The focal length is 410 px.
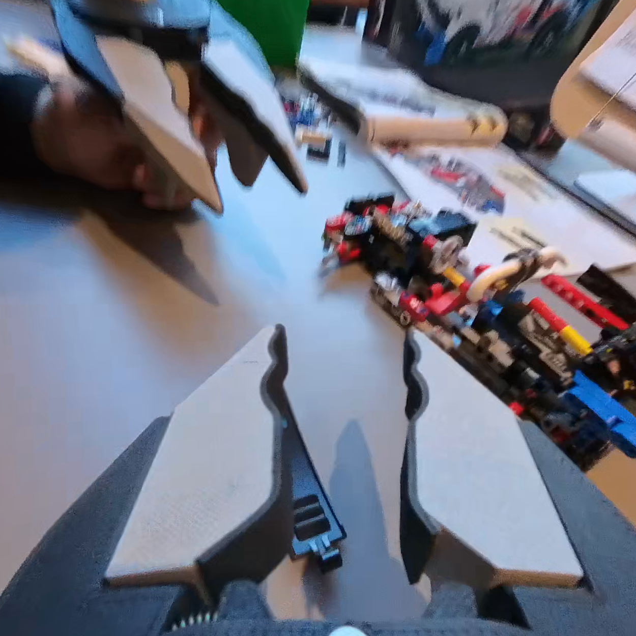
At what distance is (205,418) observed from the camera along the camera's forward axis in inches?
3.65

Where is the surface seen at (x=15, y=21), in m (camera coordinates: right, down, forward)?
(-0.378, -0.362, 0.608)

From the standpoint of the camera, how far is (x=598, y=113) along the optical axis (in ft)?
1.408

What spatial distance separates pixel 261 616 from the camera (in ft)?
0.170

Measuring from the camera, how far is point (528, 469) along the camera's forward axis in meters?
0.074

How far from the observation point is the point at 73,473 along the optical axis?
0.572ft

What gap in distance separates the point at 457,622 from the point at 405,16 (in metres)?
0.895

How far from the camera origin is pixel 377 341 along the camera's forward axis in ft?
0.848

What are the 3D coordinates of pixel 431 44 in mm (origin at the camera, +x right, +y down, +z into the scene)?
(187, -425, 715)

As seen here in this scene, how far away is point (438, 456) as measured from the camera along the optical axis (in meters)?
0.079

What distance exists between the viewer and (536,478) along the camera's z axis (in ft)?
0.236

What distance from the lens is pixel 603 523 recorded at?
0.062m

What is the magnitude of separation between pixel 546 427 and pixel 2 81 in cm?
40.7

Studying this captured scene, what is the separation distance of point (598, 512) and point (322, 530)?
12.2cm

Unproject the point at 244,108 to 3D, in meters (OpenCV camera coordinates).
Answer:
(-0.038, -0.109, 0.245)
